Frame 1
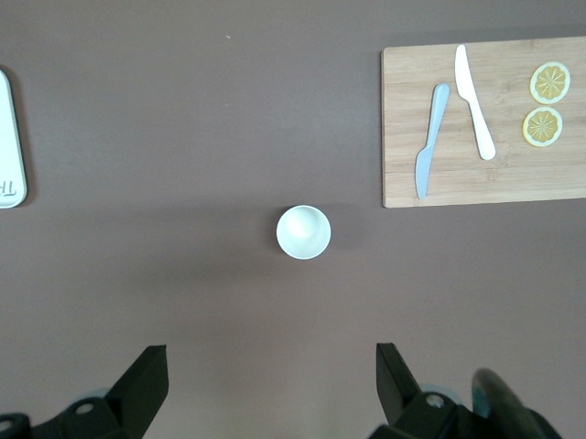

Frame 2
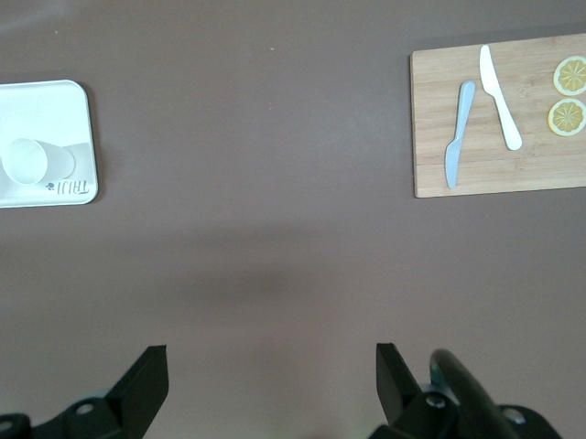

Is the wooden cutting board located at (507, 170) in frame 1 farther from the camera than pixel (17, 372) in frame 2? No
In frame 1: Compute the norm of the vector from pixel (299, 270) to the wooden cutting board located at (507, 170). 36.4 cm
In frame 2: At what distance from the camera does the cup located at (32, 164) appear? 59.1 cm
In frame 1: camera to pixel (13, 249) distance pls 58.2 cm
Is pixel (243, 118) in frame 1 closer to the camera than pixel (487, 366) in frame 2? Yes
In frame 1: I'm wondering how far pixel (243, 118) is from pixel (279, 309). 31.8 cm
